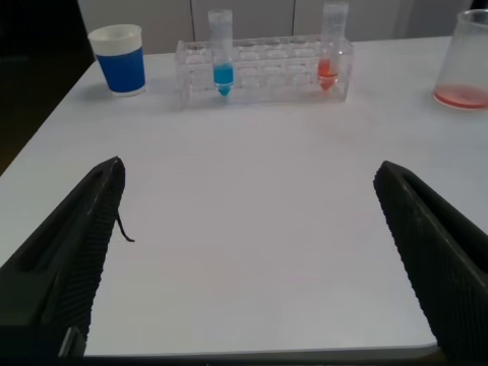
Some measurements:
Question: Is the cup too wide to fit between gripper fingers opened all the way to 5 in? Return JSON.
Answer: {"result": false}

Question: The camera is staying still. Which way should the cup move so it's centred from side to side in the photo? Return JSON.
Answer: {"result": "right"}

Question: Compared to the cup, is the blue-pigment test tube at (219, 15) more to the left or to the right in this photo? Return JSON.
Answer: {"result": "right"}

